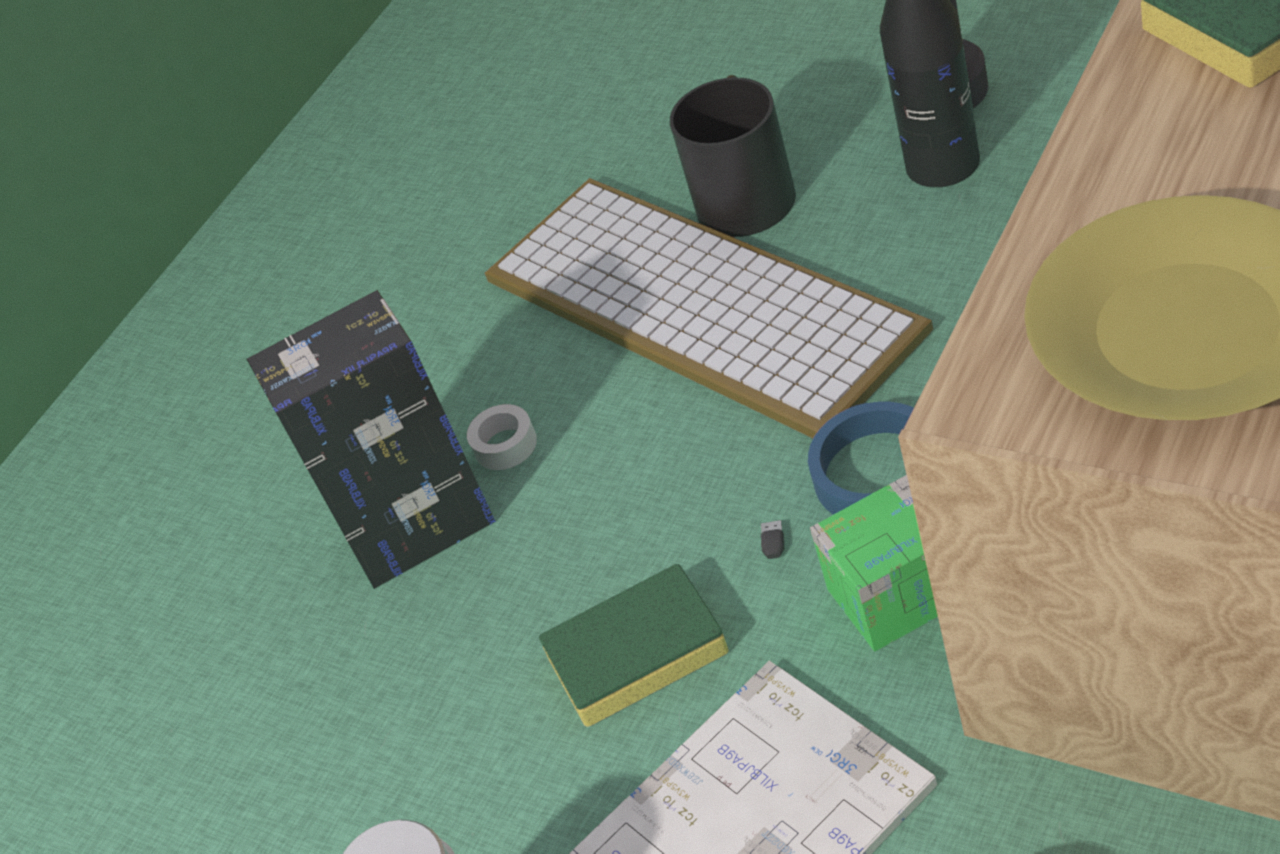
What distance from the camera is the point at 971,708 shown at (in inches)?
45.87

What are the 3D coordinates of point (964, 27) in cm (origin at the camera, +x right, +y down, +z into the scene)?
(28.0, -34.4, 166.9)

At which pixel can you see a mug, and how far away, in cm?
(738, 168), 150.5 cm

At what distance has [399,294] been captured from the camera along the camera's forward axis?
161.2 centimetres

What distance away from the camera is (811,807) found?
117.3 centimetres

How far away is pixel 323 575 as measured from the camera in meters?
1.416

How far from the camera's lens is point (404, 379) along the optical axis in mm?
1293

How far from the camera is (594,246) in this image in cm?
157.1

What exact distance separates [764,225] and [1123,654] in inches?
23.52

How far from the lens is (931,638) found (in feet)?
4.093

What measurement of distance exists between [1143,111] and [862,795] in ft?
1.434

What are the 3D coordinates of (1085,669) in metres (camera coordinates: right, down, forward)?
(0.248, 0.135, 1.079)

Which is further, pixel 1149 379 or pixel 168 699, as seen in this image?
pixel 168 699

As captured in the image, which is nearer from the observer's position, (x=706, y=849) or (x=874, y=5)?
(x=706, y=849)

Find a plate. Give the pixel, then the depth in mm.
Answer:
(1164,308), 1007 mm

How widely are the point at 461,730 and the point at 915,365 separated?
16.64 inches

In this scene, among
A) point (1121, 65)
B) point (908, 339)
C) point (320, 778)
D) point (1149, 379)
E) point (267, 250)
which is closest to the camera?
point (1149, 379)

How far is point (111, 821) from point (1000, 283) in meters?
0.701

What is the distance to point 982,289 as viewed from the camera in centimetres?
105.4
